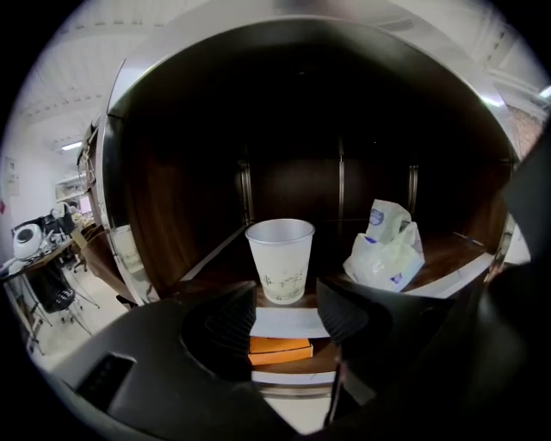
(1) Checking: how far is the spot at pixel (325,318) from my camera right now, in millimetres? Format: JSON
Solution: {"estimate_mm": 73}
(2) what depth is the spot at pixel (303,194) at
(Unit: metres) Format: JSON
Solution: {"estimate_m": 0.428}
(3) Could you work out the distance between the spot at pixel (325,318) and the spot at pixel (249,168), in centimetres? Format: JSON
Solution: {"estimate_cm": 44.8}
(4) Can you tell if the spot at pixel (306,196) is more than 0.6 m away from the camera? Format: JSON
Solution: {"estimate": false}
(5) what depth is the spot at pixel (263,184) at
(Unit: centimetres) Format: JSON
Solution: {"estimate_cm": 43.1}
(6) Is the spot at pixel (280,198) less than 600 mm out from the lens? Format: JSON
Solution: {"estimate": true}
